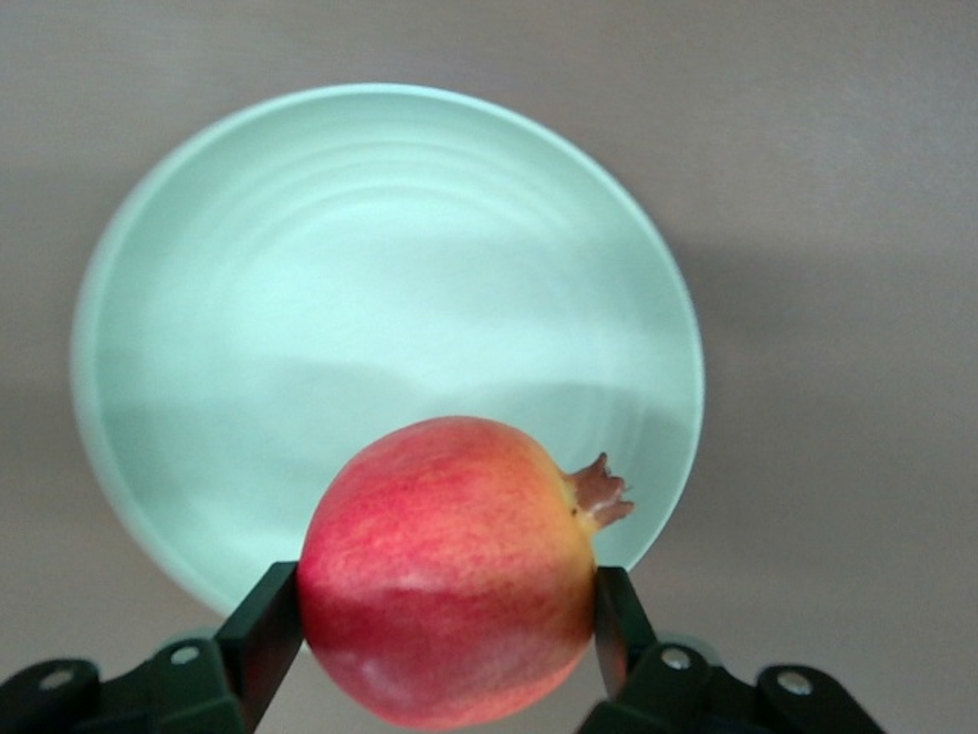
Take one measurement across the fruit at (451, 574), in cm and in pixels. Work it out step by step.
Physical size ≈ 7.1 cm
Edges: (308, 528), (592, 620)
Apparent size = √((592 − 308)² + (620 − 528)²) = 299 px
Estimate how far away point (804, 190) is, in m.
0.22
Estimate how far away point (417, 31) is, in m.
0.20
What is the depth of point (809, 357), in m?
0.24
